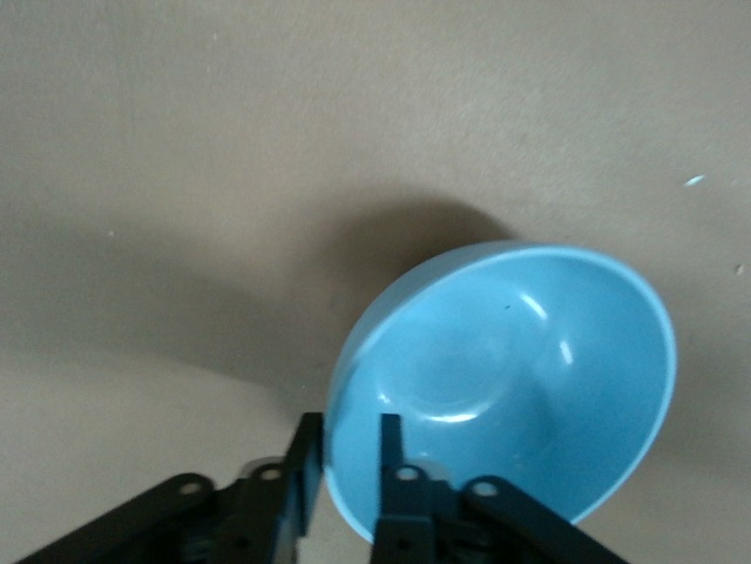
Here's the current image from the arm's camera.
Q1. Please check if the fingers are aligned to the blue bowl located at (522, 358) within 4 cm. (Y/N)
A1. N

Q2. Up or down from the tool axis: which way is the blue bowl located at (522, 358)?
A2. up

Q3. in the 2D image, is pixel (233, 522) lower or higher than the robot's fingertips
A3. lower

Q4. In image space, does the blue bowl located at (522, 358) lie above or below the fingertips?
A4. above

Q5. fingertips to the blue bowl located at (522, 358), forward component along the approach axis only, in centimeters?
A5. about 4.3 cm

